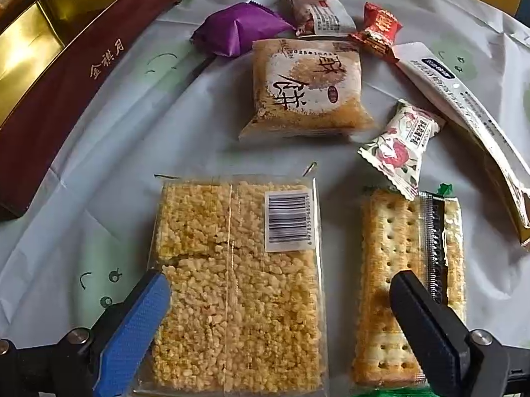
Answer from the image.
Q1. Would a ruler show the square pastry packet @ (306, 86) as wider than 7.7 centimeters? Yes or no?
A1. No

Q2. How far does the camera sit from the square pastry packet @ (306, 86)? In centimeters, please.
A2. 16.0 centimeters

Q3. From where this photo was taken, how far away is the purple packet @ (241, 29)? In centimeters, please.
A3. 19.6 centimeters

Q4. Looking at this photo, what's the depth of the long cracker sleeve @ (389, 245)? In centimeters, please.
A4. 12.5 centimeters

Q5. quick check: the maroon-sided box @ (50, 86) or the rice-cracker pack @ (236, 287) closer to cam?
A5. The rice-cracker pack

